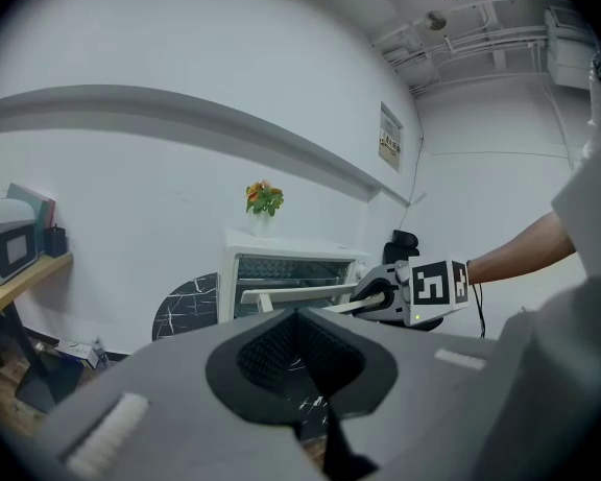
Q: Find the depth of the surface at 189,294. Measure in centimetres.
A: 49.0 centimetres
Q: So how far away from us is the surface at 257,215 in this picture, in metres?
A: 0.362 metres
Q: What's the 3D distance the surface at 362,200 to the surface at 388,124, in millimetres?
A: 827 millimetres
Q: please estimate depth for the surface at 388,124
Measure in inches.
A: 46.5 inches
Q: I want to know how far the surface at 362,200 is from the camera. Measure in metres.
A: 1.300 metres
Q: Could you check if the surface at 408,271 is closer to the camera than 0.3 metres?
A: Yes
